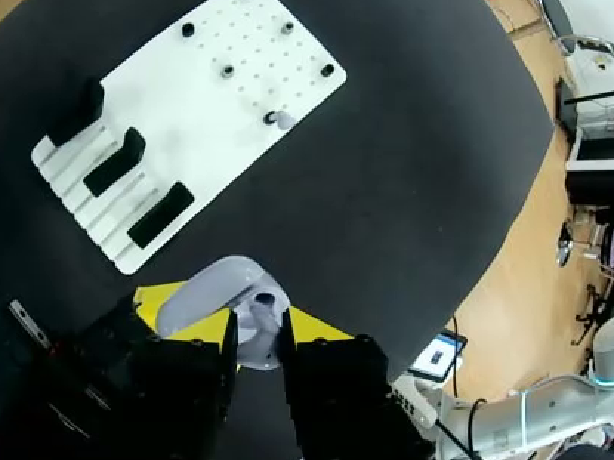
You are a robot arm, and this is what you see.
What's the depth to the table seen at (406, 150), in m? -> 0.338m.
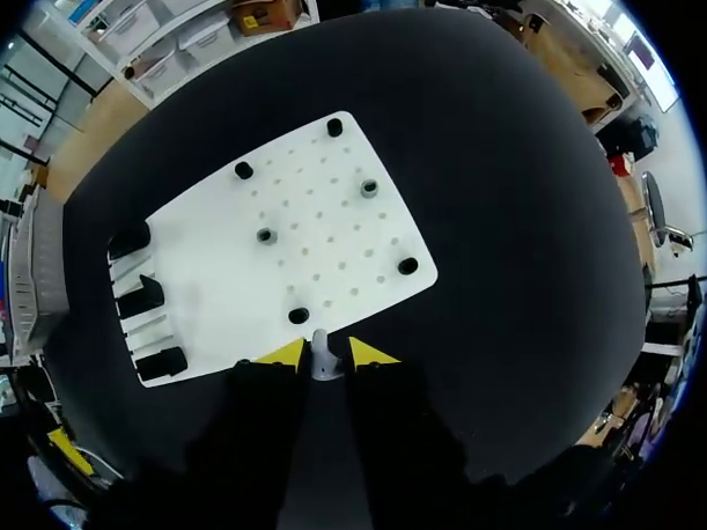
What's the depth to point (536, 269), in m? -> 0.172m.
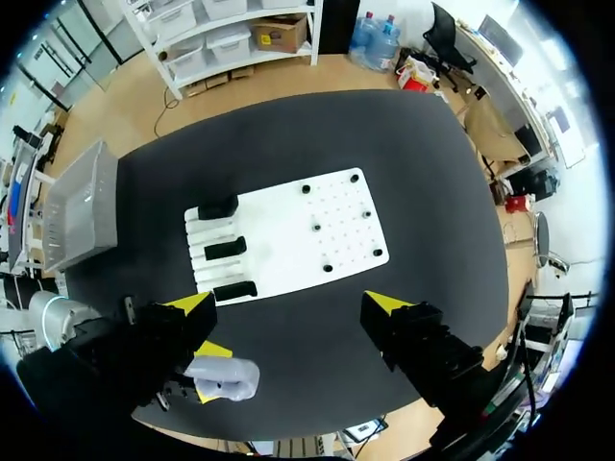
What's the depth to the board seen at (307, 226), in m? -> 0.296m.
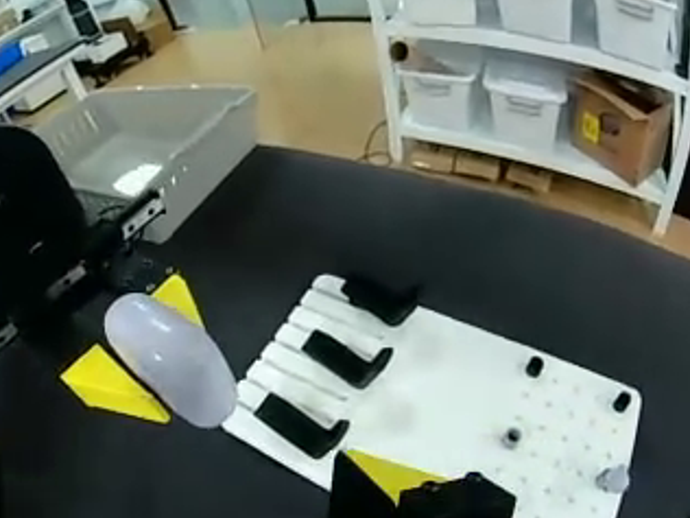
What's the depth to the case seen at (171, 357), in m? -> 0.134m.
